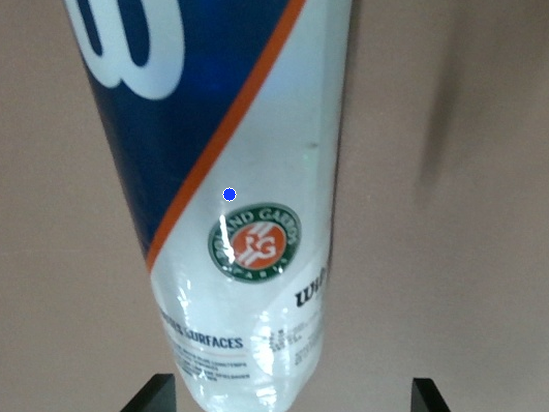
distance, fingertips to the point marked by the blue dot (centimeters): 9.7
